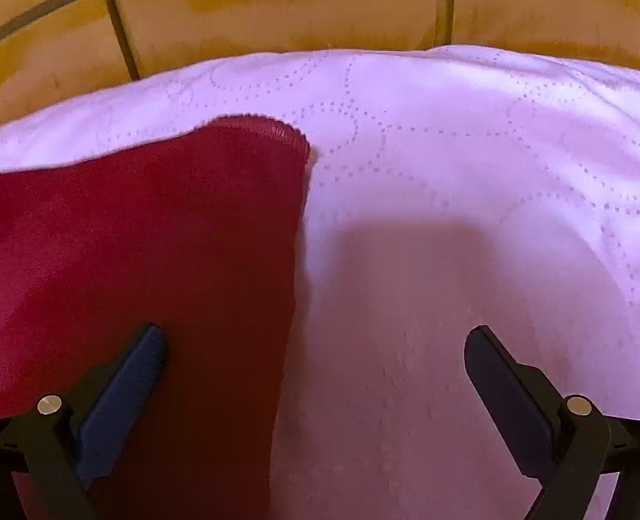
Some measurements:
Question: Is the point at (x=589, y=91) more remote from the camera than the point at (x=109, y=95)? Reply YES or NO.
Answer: NO

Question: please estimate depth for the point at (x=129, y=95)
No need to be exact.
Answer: Roughly 12 in from the viewpoint.

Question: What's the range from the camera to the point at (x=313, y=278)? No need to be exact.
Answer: The camera is 7 in from the point at (x=313, y=278).

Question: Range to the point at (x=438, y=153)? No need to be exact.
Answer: I'd estimate 8 in.

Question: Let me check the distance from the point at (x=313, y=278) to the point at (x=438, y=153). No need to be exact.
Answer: I'd say 4 in.

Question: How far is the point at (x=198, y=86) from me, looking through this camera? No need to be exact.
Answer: 12 in, roughly.

